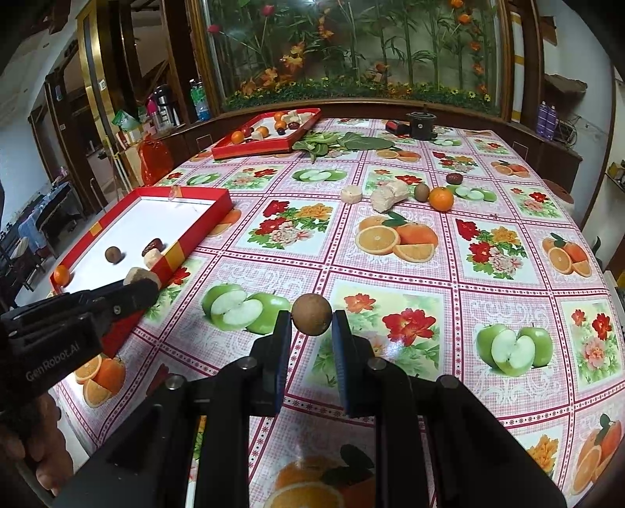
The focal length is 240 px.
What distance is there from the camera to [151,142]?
1.171 metres

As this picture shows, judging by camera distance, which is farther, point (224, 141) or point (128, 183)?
point (128, 183)

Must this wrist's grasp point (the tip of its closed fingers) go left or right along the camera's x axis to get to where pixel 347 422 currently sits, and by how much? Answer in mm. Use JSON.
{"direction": "right", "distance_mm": 23}

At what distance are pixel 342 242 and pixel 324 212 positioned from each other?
0.197 ft

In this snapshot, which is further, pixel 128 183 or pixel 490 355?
pixel 128 183

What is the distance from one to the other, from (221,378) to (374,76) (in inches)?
57.40

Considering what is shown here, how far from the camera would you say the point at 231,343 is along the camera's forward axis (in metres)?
0.176

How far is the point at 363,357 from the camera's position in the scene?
0.084 metres

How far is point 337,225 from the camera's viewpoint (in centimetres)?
26.8

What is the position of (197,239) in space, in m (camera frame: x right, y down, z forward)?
(-0.137, -0.022, 0.270)

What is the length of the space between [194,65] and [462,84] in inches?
67.91

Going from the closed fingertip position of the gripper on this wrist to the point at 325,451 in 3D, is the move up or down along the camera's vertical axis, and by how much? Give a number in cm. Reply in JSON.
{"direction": "down", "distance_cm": 8.2}

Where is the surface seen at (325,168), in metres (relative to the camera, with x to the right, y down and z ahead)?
(0.027, -0.148, 0.380)

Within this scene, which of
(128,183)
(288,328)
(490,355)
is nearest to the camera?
(288,328)

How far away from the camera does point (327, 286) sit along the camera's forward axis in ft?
0.685

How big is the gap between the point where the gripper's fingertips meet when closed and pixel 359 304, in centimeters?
7.4

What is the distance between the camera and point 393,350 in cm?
15.9

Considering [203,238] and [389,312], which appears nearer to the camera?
[389,312]

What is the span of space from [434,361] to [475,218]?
0.671 ft

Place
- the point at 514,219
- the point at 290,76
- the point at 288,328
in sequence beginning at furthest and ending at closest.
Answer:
1. the point at 290,76
2. the point at 514,219
3. the point at 288,328

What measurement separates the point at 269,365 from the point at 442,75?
153.4 centimetres

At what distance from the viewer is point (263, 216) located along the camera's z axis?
30.1cm

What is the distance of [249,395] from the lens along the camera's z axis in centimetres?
6.8

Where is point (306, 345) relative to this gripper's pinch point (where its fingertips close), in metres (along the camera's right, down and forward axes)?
(-0.003, 0.029, 0.041)

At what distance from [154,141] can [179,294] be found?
59.64 inches

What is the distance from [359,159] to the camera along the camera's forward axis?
39.6 cm

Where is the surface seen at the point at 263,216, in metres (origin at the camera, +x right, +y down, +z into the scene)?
(-0.058, -0.052, 0.299)
